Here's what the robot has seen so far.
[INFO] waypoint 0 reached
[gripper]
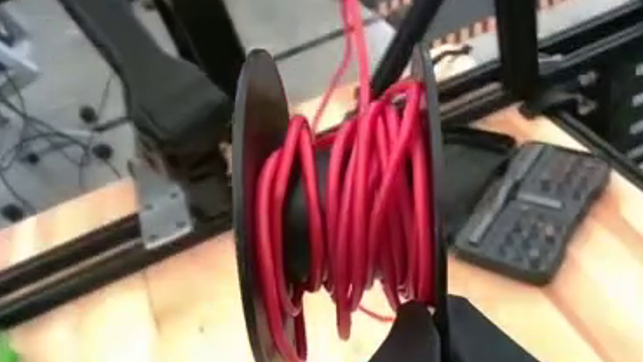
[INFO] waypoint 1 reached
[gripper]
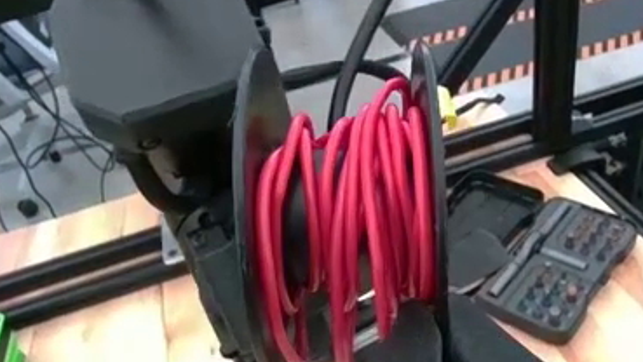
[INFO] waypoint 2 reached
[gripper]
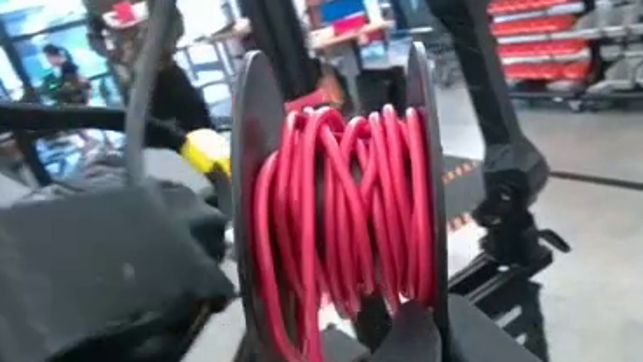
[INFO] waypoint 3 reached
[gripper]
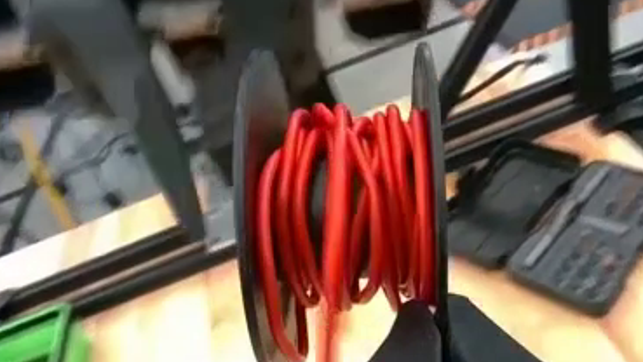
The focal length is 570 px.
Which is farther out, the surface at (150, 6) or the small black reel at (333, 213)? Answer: the surface at (150, 6)
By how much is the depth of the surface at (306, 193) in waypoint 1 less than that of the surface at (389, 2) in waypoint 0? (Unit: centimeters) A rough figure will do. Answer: 265 cm
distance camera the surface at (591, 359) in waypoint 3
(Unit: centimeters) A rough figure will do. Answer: 39 cm
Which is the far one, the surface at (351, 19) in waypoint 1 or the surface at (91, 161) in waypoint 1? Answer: the surface at (351, 19) in waypoint 1
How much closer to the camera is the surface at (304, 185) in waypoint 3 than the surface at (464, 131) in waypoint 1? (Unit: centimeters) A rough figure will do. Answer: 57 cm
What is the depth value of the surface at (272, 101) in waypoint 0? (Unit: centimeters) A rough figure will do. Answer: 13 cm
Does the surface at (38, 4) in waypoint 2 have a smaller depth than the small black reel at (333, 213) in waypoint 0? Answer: no
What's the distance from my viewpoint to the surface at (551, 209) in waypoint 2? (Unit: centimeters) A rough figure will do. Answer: 257 cm
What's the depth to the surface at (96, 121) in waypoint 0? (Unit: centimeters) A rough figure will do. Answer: 268 cm
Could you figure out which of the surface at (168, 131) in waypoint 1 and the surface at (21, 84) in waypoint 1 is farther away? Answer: the surface at (21, 84) in waypoint 1
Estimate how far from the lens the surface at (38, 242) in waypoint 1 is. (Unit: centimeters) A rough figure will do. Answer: 70 cm
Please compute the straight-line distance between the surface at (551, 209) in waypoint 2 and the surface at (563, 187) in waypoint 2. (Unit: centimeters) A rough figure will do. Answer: 25 cm
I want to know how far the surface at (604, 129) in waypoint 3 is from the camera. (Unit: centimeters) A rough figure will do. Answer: 57 cm
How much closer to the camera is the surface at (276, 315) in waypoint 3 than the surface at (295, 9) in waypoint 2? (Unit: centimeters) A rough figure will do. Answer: 41 cm
